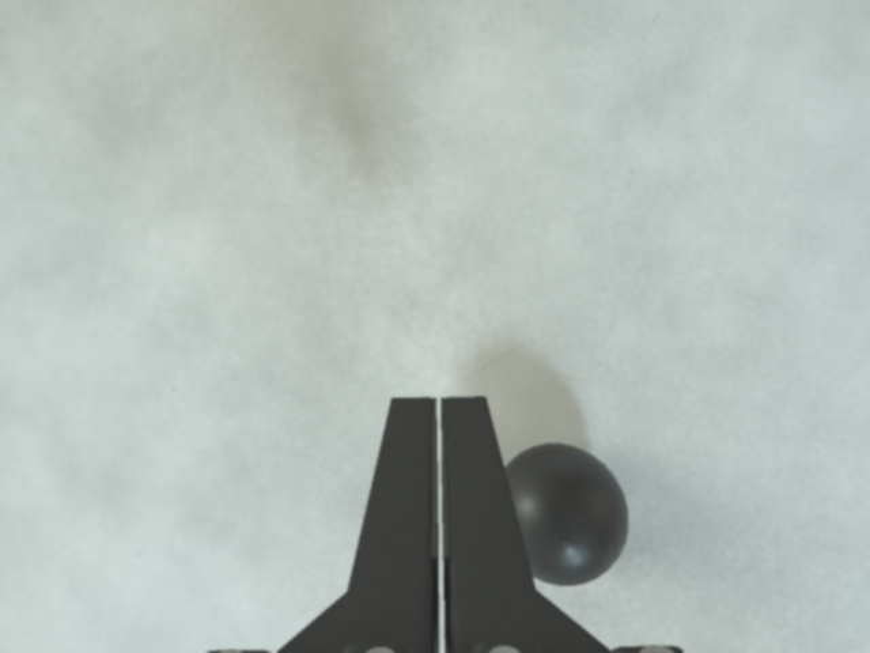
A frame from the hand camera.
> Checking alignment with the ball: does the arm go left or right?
Right.
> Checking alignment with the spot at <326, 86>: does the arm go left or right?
Left.
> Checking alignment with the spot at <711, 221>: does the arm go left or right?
Right.
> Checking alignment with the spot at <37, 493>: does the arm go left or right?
Left.
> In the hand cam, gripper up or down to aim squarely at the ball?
Down.
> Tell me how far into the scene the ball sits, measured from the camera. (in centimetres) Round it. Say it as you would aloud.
Twelve centimetres.
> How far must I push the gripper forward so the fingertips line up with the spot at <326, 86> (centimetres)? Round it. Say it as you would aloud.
Eleven centimetres.
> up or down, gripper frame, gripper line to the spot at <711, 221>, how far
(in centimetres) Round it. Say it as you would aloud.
Up by three centimetres.
